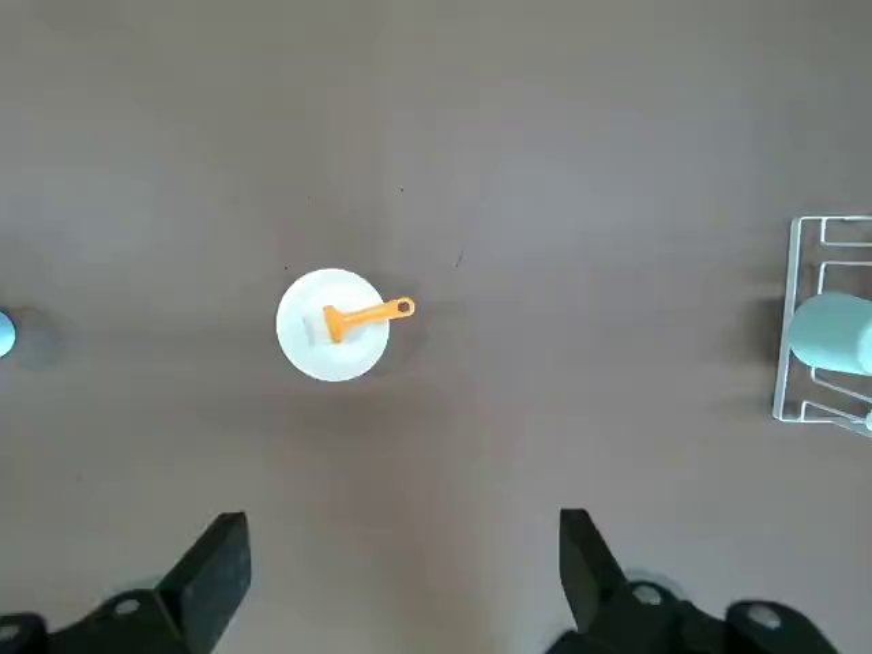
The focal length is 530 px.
By how much, and which way, is the small white bowl-like plate located at [329, 361] off to the side of the gripper?
11.3 centimetres to the left.

How far past the fingertips, in the pointing direction, is the small white bowl-like plate located at [329, 361]?
42.5 centimetres.

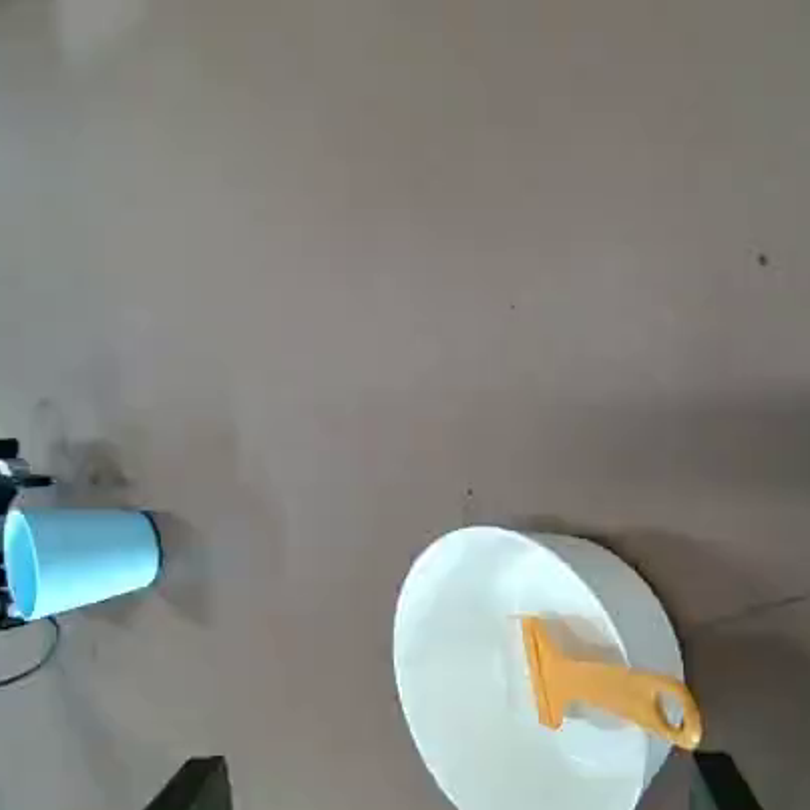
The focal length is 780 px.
By how much, and which way, is the blue cup located at [71, 557] off to the side of the gripper?
27.8 centimetres to the left.

How far past the fingertips, in the pointing direction, is the white bowl located at [553, 794]?
12.8 centimetres.

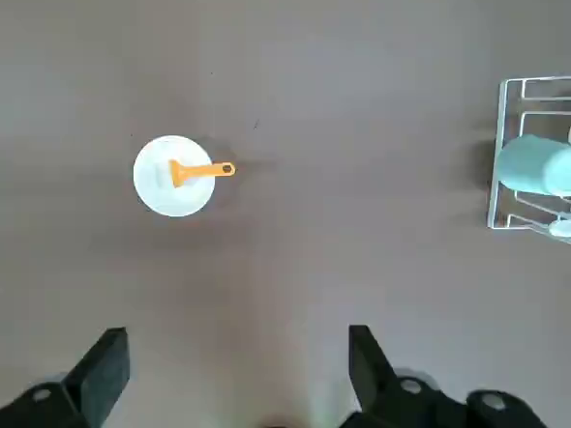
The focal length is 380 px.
By how much, and which way, is the small white bowl-like plate located at [171, 201] off to the side of the gripper?
13.3 centimetres to the left.

How far past the fingertips, in the pointing direction, is the small white bowl-like plate located at [171, 201]?
42.5 centimetres.

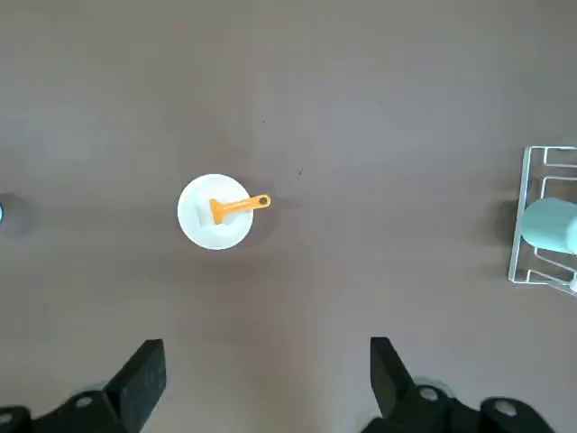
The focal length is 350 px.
By how much, and which way, is the small white bowl-like plate located at [199, 227] off to the side of the gripper?
14.0 centimetres to the left.

How far past the fingertips, in the pointing direction, is the small white bowl-like plate located at [199, 227]?
41.7 centimetres.

